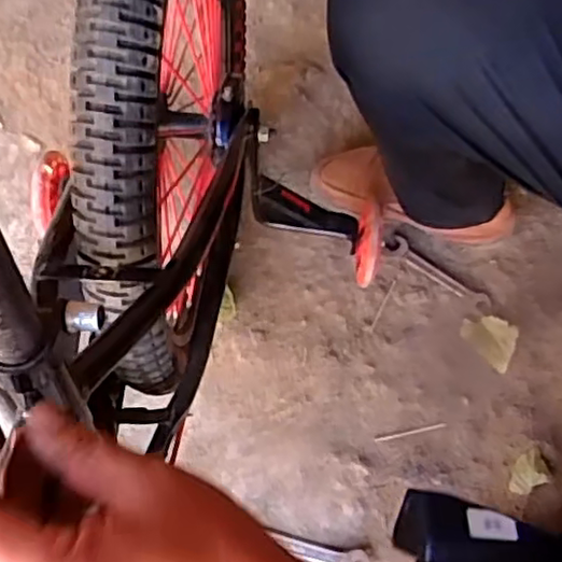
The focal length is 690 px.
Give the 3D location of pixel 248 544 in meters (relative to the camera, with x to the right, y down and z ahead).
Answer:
(-0.013, 0.103, 0.263)

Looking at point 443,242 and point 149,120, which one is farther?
point 443,242

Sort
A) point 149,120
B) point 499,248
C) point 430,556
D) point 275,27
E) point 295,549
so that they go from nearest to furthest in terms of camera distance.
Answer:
point 430,556, point 149,120, point 295,549, point 499,248, point 275,27

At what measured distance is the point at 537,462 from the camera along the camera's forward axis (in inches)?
31.63

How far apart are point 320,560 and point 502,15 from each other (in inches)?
23.87

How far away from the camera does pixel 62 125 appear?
95.1 cm

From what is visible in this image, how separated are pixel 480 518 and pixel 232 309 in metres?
0.594

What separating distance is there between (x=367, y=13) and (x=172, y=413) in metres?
0.327

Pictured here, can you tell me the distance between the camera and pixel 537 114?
45.5 centimetres

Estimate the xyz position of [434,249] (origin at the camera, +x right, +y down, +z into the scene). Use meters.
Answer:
(0.204, -0.041, 0.907)

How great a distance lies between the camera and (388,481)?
2.690 ft

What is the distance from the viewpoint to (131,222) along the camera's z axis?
438 millimetres

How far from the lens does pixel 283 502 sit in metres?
0.803

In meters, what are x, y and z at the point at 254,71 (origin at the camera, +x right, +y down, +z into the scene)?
(-0.036, -0.293, 0.978)

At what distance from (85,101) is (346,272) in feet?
1.764

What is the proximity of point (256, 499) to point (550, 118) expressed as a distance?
0.544 metres

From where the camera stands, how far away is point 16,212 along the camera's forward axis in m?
0.924

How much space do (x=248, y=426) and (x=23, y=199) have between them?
1.393ft

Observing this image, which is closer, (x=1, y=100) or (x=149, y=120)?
(x=149, y=120)

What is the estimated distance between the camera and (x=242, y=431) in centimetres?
83.0

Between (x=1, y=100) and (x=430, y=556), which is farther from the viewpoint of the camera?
(x=1, y=100)

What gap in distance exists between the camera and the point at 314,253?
910 mm

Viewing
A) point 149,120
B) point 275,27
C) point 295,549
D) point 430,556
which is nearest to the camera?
point 430,556
